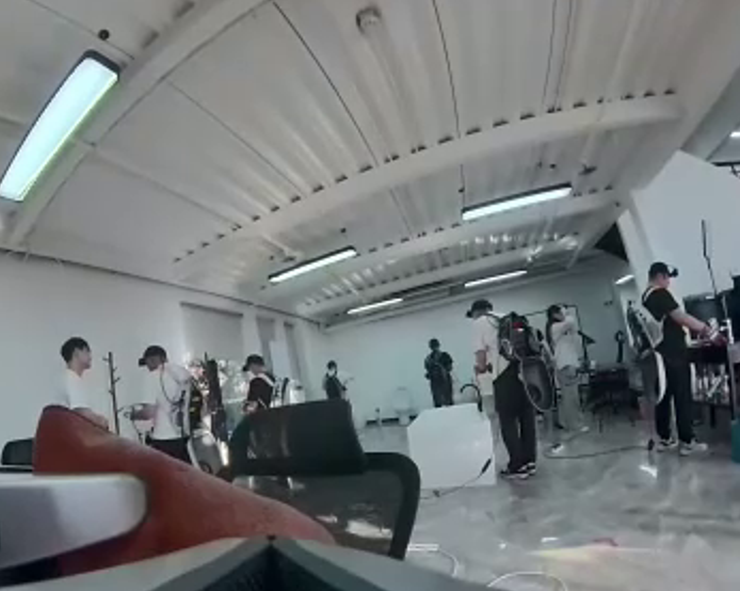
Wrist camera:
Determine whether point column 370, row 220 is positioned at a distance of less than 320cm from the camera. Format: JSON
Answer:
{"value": false}
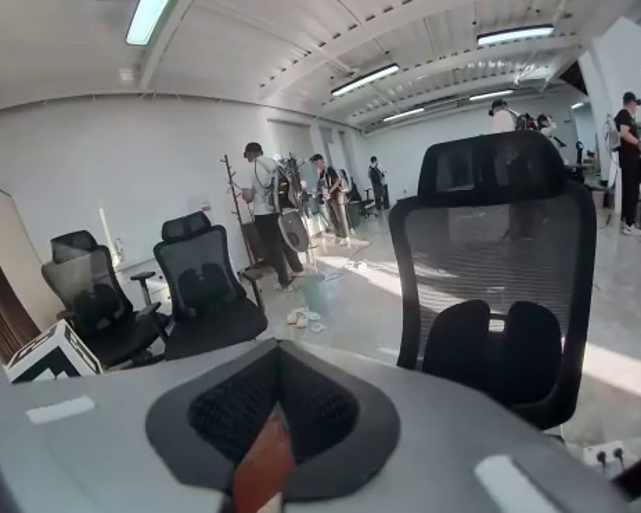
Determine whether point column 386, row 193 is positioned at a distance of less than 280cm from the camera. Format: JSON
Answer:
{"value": false}
